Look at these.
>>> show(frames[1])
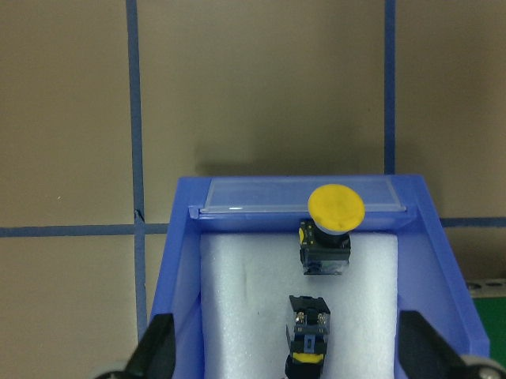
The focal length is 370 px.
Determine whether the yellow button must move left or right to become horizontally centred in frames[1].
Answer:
Left
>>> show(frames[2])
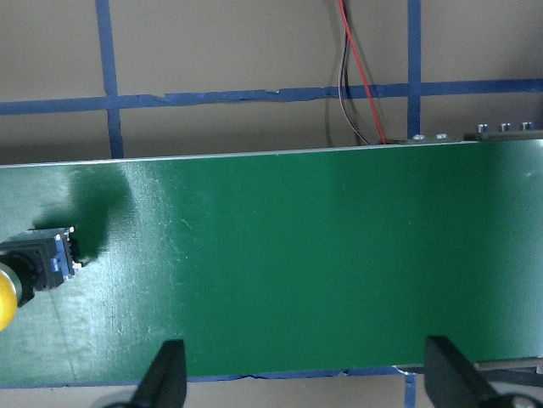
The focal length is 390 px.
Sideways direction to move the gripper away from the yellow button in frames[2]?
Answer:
Right
